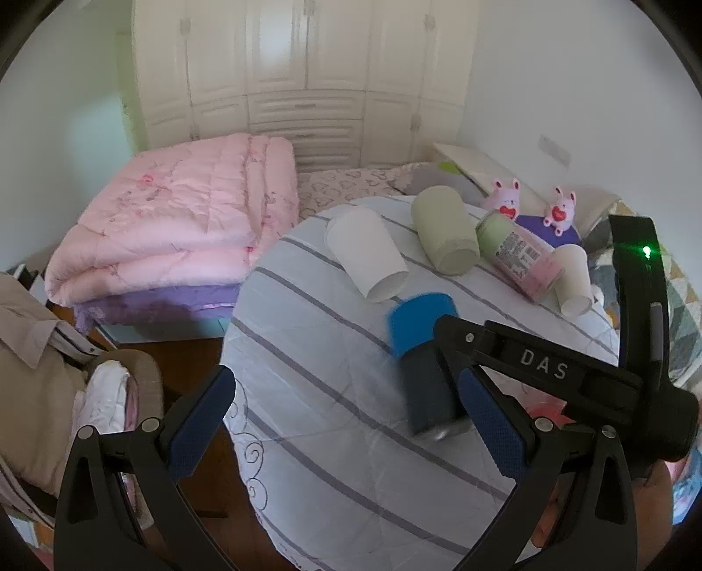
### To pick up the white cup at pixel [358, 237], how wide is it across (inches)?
2.4 inches.

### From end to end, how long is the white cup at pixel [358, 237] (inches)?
4.0 inches.

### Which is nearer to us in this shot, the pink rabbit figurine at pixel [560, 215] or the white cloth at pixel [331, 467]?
The white cloth.

